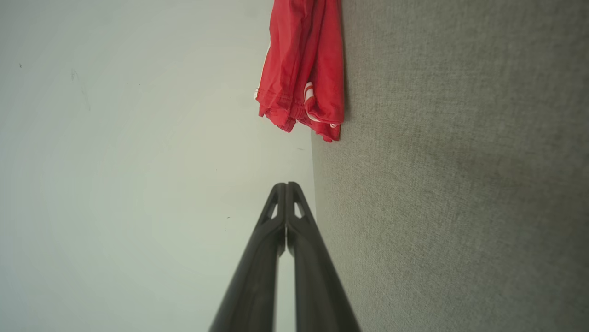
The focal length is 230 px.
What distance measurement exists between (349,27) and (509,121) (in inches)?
5.62

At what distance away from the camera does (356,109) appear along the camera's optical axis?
7.50 inches

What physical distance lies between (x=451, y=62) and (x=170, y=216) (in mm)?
699

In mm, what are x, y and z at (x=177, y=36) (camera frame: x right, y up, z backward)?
(-235, 260, -450)

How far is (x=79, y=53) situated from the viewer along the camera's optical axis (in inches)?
17.12

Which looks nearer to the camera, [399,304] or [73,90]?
[399,304]

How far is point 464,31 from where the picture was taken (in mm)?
93

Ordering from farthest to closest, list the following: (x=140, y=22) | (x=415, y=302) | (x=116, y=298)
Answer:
(x=116, y=298)
(x=140, y=22)
(x=415, y=302)

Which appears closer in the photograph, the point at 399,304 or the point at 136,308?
the point at 399,304

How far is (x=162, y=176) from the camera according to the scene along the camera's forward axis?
22.73 inches

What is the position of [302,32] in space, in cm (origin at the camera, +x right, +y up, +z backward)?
(0.7, 11.2, -19.1)

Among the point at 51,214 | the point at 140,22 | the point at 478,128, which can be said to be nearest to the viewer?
the point at 478,128

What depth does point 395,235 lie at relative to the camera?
0.17 m

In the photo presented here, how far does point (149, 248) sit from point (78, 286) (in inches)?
10.34

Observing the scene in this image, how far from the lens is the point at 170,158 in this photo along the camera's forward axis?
559 mm

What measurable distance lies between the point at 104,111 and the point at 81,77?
0.08m

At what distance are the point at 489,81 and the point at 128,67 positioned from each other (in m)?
0.59

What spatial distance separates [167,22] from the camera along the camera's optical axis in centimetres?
43.7

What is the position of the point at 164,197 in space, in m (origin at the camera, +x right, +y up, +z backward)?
(-0.345, -0.085, -0.603)

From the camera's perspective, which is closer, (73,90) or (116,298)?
(73,90)

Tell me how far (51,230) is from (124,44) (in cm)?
55.0

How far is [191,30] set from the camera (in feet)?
1.48

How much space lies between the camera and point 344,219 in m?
0.26
